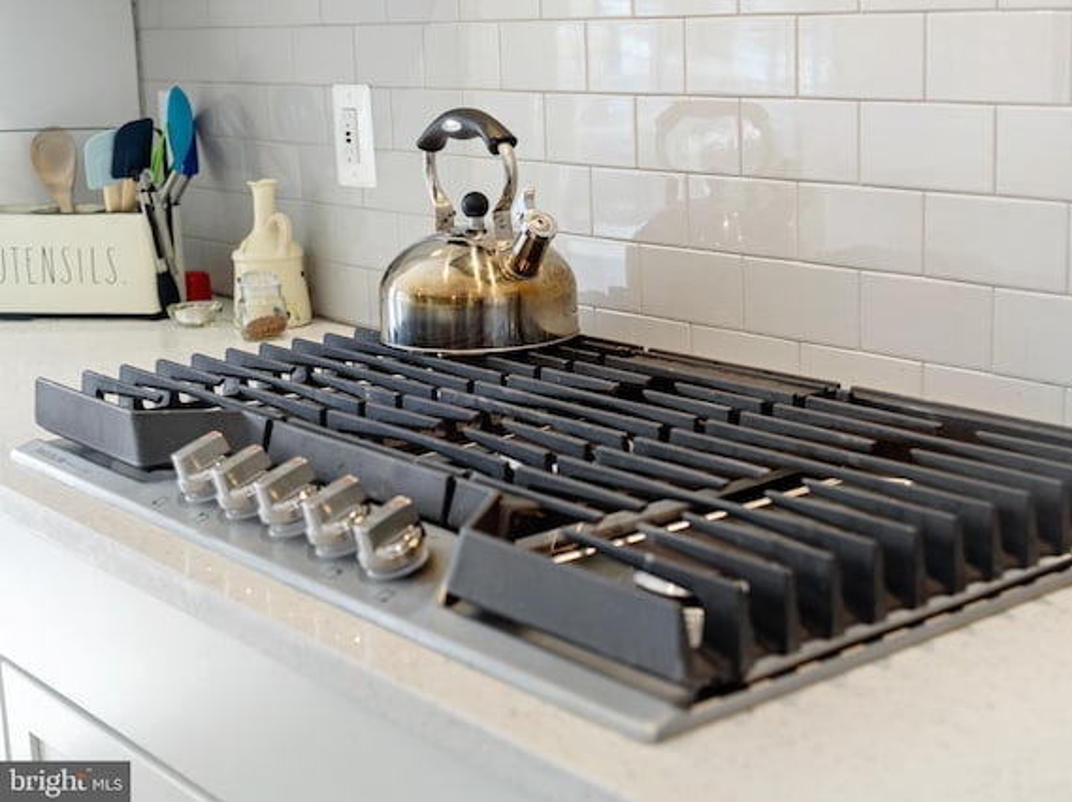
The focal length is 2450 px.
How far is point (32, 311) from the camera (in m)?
2.745
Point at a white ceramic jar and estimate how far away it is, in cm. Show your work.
Pixel: (274, 253)
Endpoints: (251, 181), (294, 324)
Span in pixels = sqrt((294 - 251)^2 + (324 - 181)^2) = 149 px
Physical span ≈ 16.5 cm
Distance from the camera = focal length * physical span / span in pixels = 2450 * 16.5 / 149 = 271.3 cm
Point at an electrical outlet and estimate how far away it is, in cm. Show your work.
Pixel: (355, 136)
Endpoints: (349, 85), (358, 185)
Span in pixels = sqrt((358 - 349)^2 + (185 - 85)^2) = 100 px
Physical span ≈ 10.8 cm
Distance from the camera = focal length * physical span / span in pixels = 2450 * 10.8 / 100 = 264.6 cm
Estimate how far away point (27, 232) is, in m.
2.734
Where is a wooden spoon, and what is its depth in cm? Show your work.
Pixel: (55, 164)
Endpoints: (48, 128), (66, 211)
Span in pixels = sqrt((66 - 48)^2 + (211 - 128)^2) = 85 px
Physical span ≈ 9.9 cm
Distance from the camera = focal length * physical span / span in pixels = 2450 * 9.9 / 85 = 285.4 cm
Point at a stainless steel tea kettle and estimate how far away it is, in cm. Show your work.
Pixel: (479, 264)
Endpoints: (477, 110), (479, 351)
Span in pixels = sqrt((479 - 477)^2 + (351 - 110)^2) = 241 px
Physical span ≈ 21.9 cm
Distance from the camera = focal length * physical span / span in pixels = 2450 * 21.9 / 241 = 222.6 cm
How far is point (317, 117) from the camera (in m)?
2.702
